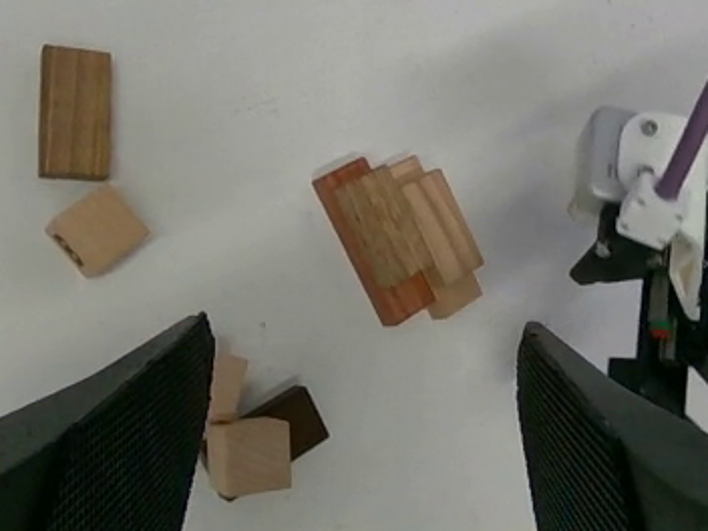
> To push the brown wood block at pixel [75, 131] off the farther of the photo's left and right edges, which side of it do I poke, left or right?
Left
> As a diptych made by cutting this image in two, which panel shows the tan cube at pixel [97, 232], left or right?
Left
